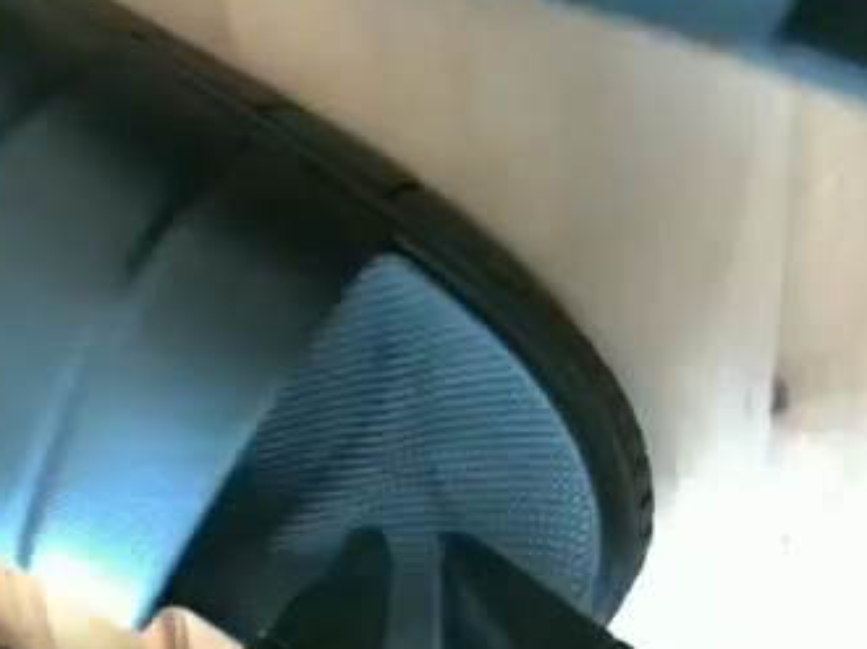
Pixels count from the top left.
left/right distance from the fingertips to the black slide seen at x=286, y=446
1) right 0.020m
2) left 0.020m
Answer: 2) left 0.020m
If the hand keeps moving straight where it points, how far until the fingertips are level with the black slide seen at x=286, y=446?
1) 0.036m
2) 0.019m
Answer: 1) 0.036m
